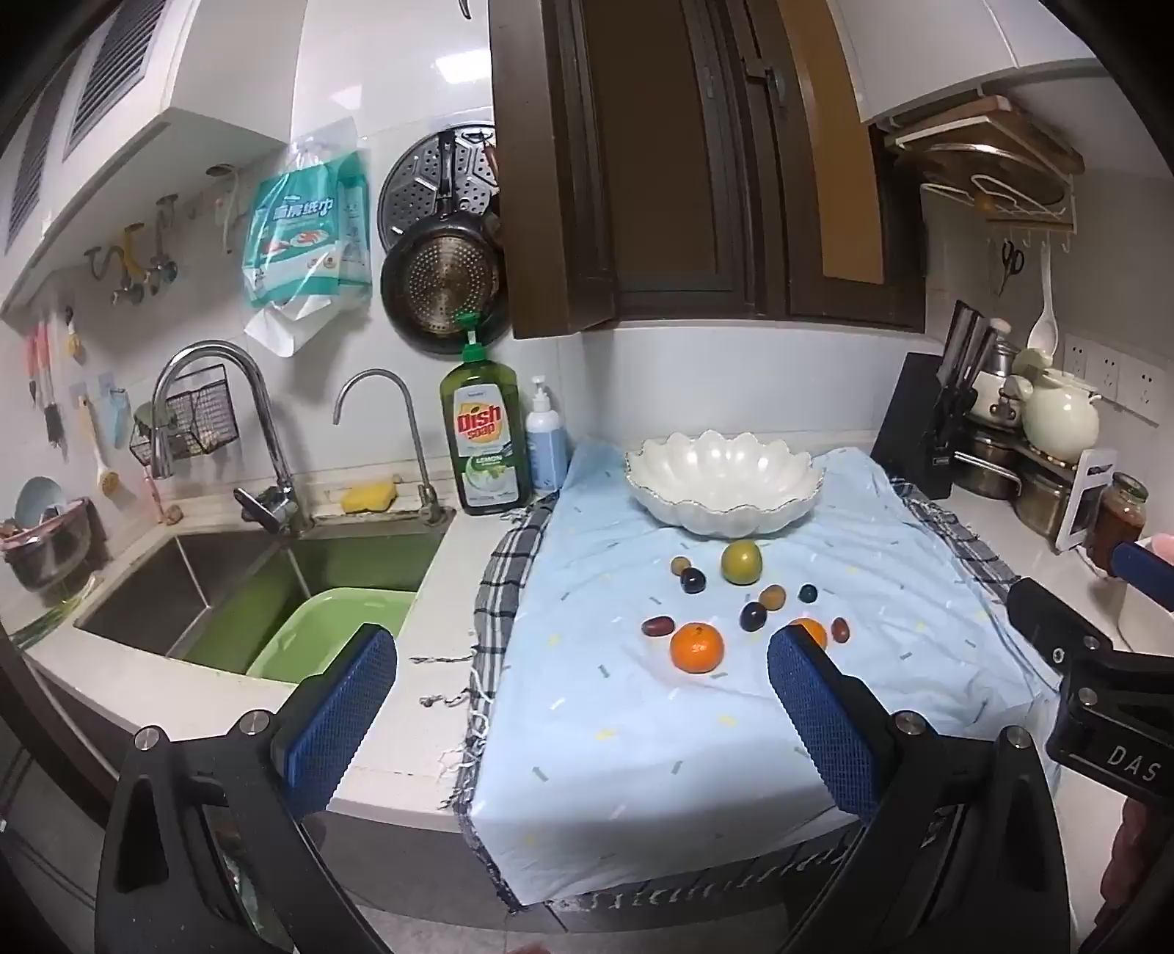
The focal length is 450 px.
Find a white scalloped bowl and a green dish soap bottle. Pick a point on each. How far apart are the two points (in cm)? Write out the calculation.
White scalloped bowl: at (711, 485), depth ≈ 68.6 cm
Green dish soap bottle: at (478, 392), depth ≈ 59.4 cm
Offset across the image ≈ 36.5 cm
Depth offset = 68.6 - 59.4 = 9.2 cm
Straight-line distance = sqrt(offset across the image^2 + depth offset^2) = sqrt(36.5^2 + 9.2^2) = 37.6 cm
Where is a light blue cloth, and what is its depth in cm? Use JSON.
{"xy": [621, 766], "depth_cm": 28.2}
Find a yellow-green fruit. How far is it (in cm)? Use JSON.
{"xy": [739, 558], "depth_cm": 45.5}
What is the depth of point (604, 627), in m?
0.425
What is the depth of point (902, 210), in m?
0.599
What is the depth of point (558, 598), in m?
0.471
